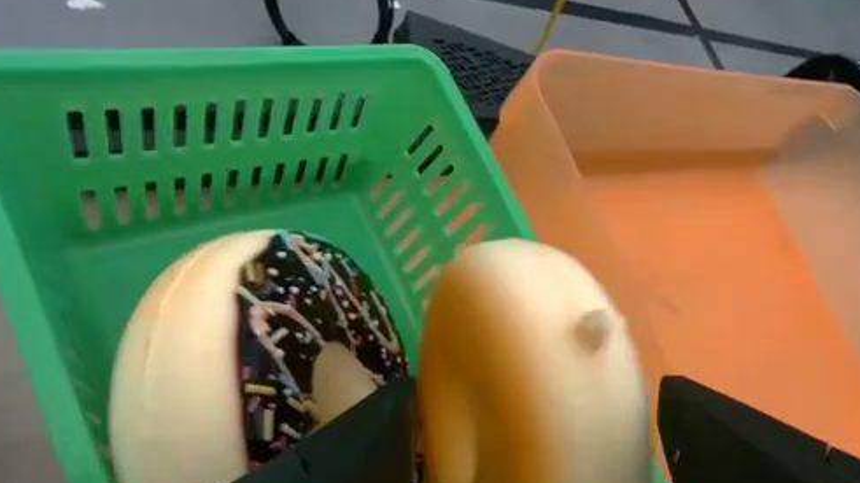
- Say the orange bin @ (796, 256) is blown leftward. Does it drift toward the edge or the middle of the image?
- The middle.
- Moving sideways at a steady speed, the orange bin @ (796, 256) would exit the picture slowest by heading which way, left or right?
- Left.
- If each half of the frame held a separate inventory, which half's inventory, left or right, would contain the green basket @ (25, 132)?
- Left.
